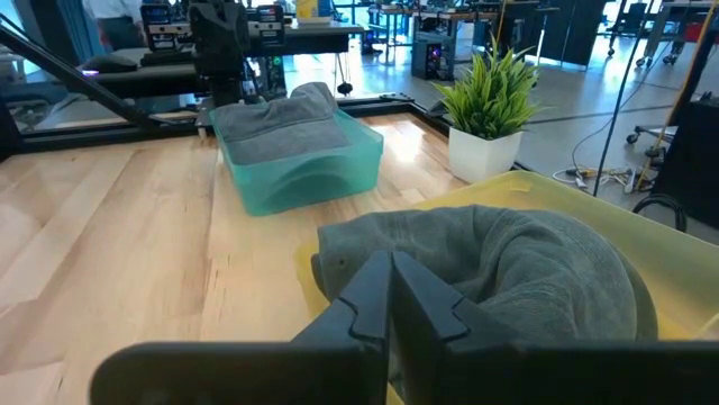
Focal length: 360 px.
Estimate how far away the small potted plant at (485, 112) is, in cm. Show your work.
Actual span ≈ 9.4 cm
Endpoints: (452, 118), (532, 104)
Apparent span = sqrt((532 - 452)^2 + (118 - 104)^2) = 81 px
Depth = focal length * actual span / apparent span = 360 * 9.4 / 81 = 41.8 cm
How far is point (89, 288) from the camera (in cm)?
32.6
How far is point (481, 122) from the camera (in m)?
0.44
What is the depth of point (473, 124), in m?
0.45
